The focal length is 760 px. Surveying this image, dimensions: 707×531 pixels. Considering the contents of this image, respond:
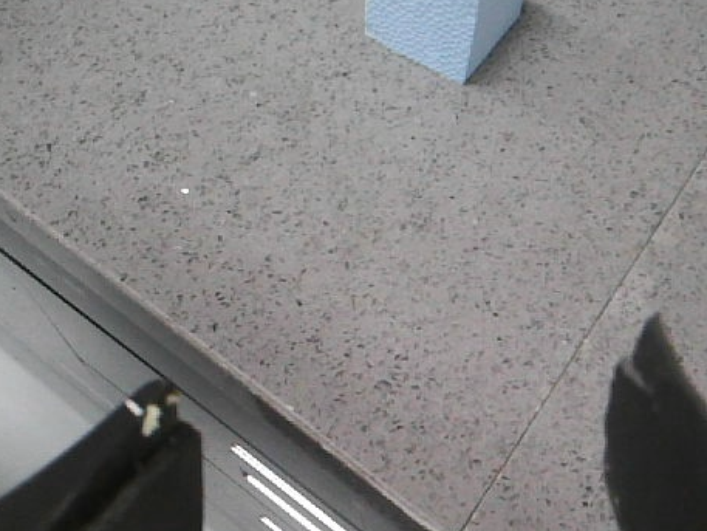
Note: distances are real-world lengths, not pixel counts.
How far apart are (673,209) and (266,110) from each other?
0.639ft

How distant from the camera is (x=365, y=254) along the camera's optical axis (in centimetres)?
32.7

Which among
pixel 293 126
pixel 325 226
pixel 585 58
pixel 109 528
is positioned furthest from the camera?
pixel 585 58

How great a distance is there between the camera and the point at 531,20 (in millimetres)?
398

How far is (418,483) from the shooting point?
0.924 ft

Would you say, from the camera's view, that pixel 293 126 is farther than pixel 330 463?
Yes

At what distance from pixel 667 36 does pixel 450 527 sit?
0.279m

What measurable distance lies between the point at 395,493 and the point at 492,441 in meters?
0.041

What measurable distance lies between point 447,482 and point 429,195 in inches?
4.94

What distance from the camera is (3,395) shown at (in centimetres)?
117.7

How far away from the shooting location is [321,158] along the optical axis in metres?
0.351

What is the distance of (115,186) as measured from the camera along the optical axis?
34.1 cm

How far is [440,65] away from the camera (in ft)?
1.222

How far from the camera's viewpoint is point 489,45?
1.235 ft

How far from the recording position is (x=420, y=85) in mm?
374

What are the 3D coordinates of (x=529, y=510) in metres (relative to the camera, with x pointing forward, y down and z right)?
(0.278, 0.087, 0.063)

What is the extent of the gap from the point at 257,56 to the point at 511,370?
20.0 cm

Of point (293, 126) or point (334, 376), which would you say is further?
point (293, 126)

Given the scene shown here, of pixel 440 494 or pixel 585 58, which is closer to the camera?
pixel 440 494

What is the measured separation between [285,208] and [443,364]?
0.098 meters

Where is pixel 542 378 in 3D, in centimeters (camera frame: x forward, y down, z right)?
(30.2, 4.4, 7.5)

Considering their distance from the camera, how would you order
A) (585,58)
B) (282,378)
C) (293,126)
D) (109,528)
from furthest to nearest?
1. (585,58)
2. (293,126)
3. (282,378)
4. (109,528)

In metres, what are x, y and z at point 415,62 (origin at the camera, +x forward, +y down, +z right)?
(0.381, -0.103, 0.031)
